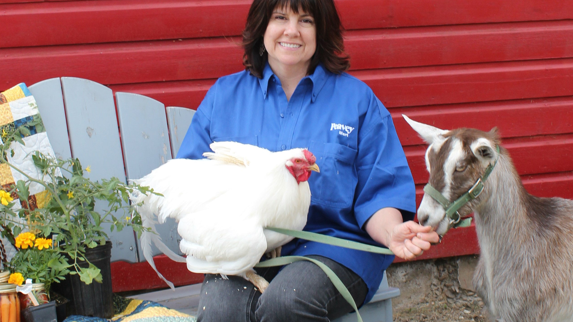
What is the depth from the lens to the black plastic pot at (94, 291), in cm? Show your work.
Opposite edges: (107, 240), (109, 317)
Real span across the line of sight ~ 26.3 cm
Span in pixels = sqrt((109 - 107)**2 + (317 - 240)**2) = 77 px
Focal length ~ 850 px
Distance = focal length * real span / span in pixels = 850 * 26.3 / 77 = 290.3 cm
